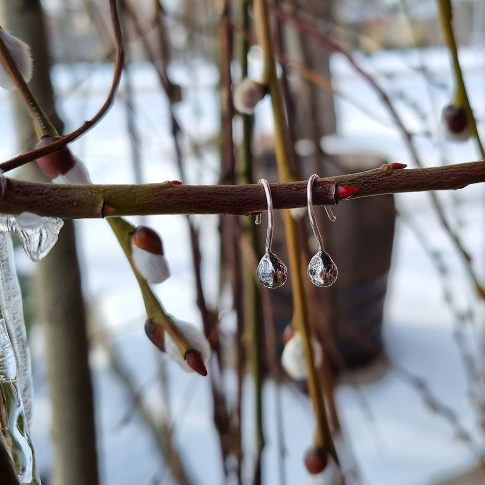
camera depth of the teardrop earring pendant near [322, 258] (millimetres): 188
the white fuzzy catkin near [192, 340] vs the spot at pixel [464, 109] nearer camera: white fuzzy catkin near [192, 340]
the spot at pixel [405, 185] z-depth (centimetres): 18
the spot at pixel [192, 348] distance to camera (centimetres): 18
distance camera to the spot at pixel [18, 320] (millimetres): 203
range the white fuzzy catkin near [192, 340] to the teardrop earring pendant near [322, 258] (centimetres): 3
